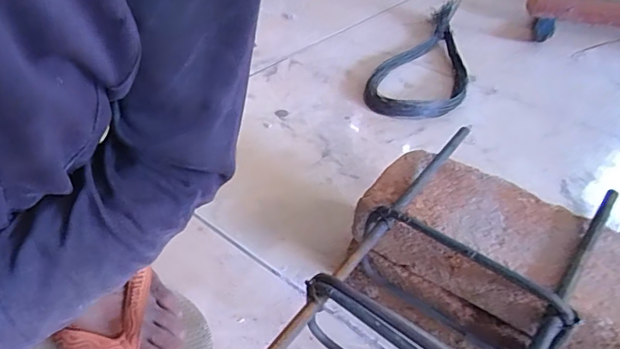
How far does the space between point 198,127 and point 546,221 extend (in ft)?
0.935

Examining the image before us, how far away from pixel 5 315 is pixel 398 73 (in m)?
0.705

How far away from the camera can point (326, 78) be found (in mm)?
749

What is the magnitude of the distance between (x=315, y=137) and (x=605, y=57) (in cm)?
58.6

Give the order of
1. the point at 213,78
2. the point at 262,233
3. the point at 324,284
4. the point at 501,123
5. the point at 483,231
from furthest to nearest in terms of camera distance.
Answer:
the point at 501,123, the point at 262,233, the point at 483,231, the point at 324,284, the point at 213,78

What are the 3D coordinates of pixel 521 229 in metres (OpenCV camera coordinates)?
(0.153, 0.041, 0.378)

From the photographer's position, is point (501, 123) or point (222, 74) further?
point (501, 123)

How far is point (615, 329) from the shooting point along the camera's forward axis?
32.4 cm

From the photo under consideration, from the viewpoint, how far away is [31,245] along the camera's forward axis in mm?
224

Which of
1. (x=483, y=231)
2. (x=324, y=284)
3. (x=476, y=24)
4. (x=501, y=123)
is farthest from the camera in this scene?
(x=476, y=24)

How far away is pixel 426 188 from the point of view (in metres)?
0.404

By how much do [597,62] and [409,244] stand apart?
0.707 metres

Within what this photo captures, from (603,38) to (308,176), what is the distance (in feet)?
1.955

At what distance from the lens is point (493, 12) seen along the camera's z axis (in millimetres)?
1079

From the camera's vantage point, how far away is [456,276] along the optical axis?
0.369 metres

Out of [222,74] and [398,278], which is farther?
[398,278]

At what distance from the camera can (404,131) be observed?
0.663 m

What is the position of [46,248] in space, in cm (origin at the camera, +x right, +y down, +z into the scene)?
(-13.4, 3.7, 22.5)

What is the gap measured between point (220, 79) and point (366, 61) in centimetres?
60.3

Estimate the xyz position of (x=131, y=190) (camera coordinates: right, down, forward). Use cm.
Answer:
(-9.6, 0.9, 24.6)

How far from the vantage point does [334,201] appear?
1.705ft

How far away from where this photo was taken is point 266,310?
0.408m

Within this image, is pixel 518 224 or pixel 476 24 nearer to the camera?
pixel 518 224
